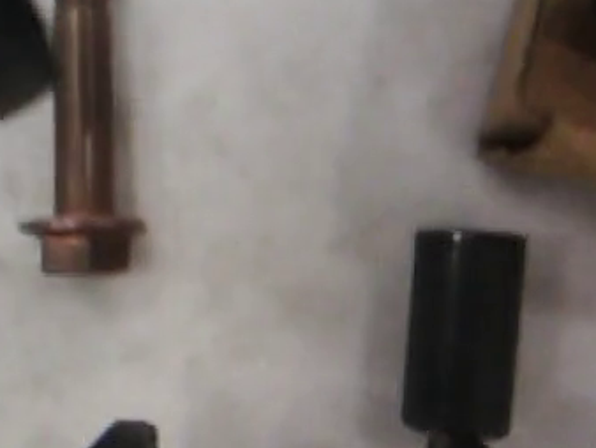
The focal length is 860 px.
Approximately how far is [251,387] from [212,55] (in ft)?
0.185

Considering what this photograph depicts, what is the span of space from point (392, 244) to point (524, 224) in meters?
0.022

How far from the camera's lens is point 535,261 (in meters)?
0.146

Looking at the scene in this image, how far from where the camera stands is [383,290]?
0.477 feet

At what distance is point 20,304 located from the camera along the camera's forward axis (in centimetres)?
14.5

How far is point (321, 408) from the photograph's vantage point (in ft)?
0.478

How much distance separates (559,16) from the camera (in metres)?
0.143

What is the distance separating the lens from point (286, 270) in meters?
0.145

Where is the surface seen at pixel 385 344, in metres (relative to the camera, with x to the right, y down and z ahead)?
(0.015, 0.021, 0.146)

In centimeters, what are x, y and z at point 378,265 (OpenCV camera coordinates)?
(1.4, 0.7, 14.5)

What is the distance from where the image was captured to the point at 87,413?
145 millimetres

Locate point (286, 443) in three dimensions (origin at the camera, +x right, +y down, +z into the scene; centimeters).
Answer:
(-0.2, 3.7, 14.6)

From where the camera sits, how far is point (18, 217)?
0.144 metres

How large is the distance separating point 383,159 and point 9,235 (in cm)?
6.4

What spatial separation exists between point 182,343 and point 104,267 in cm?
1.9

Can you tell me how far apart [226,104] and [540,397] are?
0.239ft

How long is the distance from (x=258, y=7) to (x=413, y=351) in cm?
6.2

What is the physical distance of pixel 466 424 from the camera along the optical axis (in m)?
0.132
